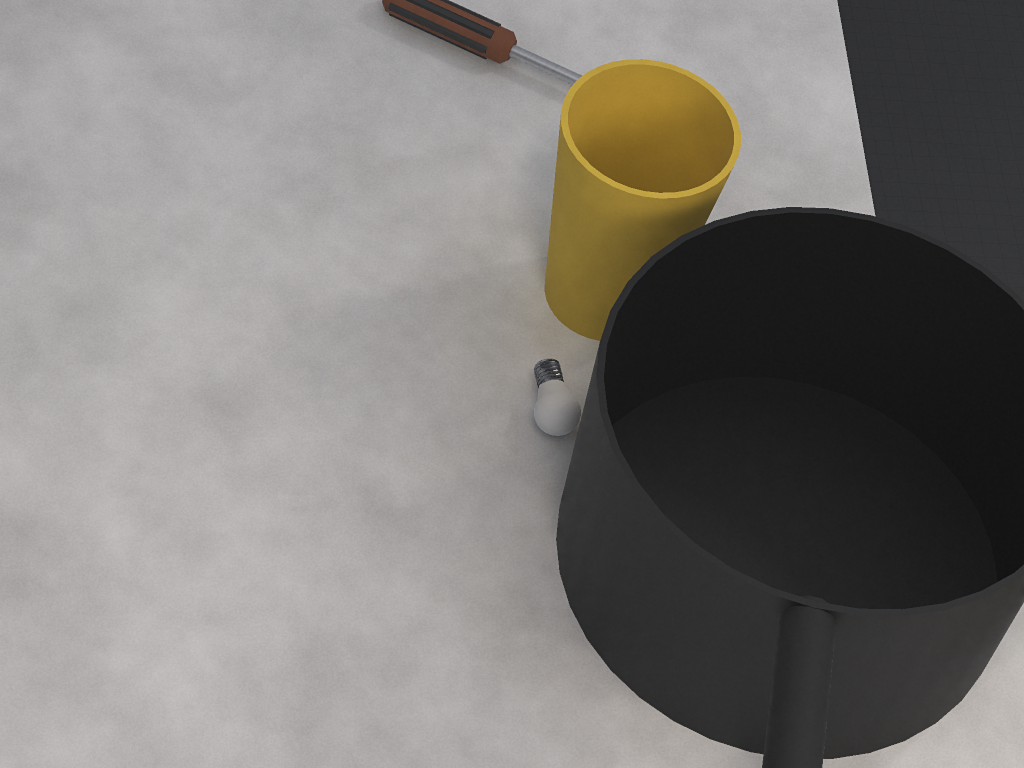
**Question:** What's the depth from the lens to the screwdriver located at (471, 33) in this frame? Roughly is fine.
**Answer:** about 144 centimeters

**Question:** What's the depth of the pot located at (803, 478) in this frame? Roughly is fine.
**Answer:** about 133 centimeters

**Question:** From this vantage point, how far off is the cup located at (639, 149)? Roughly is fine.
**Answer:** about 135 centimeters

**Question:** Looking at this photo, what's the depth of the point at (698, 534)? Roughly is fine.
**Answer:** about 131 centimeters

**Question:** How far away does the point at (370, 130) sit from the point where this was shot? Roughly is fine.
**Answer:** about 142 centimeters

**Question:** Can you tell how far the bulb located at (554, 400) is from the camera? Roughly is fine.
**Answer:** about 132 centimeters

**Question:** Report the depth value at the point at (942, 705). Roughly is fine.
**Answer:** about 126 centimeters

